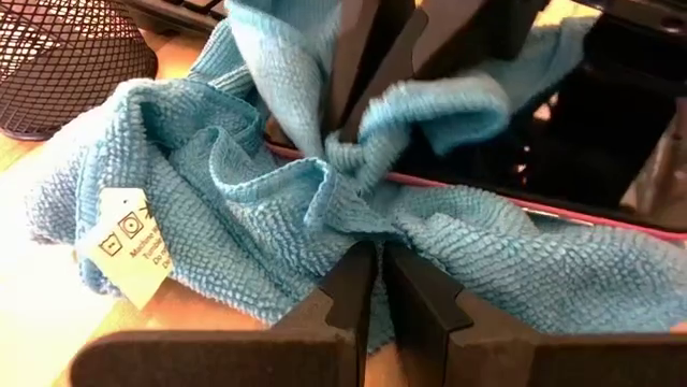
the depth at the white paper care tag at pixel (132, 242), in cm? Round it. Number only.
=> 10
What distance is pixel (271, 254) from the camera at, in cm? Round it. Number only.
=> 10
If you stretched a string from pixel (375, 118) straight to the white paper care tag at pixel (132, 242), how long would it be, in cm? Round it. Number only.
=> 8
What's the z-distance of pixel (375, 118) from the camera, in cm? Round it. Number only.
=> 11
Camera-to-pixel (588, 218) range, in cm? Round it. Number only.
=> 11
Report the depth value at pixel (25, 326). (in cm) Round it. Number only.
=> 11
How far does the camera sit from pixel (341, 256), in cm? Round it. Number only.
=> 10
